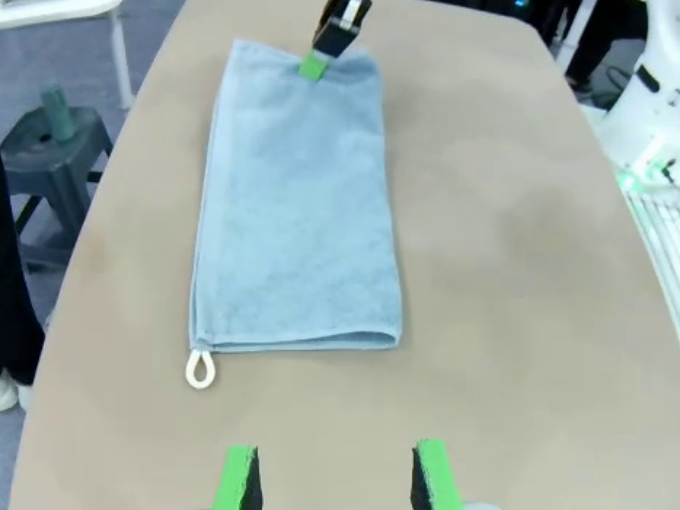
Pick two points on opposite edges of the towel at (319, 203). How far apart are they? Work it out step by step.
Actual size ≈ 18.0 cm
Opposite edges: (201, 203), (388, 203)
Size in pixels = 388 - 201 = 187 px
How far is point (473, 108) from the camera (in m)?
0.619
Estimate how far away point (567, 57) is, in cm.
162.3
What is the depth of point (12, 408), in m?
1.229
